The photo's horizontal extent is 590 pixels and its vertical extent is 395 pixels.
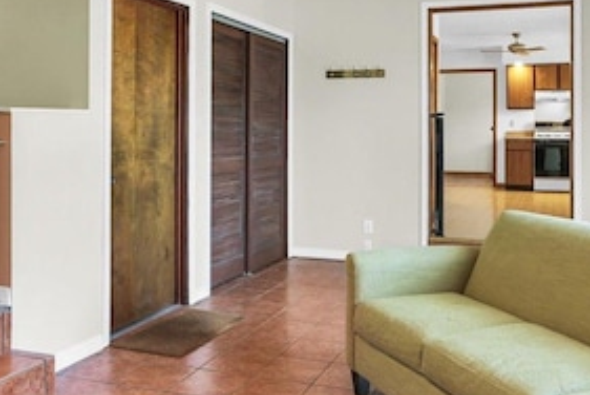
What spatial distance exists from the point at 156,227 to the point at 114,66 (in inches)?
45.8

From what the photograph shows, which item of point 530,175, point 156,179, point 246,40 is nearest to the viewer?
point 156,179

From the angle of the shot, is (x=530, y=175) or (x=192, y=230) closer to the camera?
(x=192, y=230)

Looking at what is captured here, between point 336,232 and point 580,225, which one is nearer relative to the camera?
point 580,225

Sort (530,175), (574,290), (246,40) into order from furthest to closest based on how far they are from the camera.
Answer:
1. (530,175)
2. (246,40)
3. (574,290)

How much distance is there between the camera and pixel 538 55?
36.7ft

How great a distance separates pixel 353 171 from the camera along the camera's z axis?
599 centimetres

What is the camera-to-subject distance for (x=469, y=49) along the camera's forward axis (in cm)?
1123

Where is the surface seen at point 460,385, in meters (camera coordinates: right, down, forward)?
(0.58, 0.65, 2.31)

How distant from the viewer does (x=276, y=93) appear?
19.3ft

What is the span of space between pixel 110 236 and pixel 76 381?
0.82 metres

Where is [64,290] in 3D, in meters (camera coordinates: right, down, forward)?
(-1.20, 0.47, 3.45)

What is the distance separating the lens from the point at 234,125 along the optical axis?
5.19 m

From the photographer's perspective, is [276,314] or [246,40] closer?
[276,314]

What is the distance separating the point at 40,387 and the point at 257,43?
339 centimetres

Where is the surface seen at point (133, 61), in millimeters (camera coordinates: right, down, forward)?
(-1009, -858, 3938)

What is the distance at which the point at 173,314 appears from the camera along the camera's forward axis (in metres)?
4.47

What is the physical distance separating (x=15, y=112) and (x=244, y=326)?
76.7 inches

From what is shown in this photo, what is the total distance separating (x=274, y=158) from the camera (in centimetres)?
590

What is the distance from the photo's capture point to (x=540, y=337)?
2527 mm

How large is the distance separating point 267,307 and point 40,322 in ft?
5.57

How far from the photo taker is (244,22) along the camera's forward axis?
516 cm

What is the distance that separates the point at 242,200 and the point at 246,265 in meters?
0.56
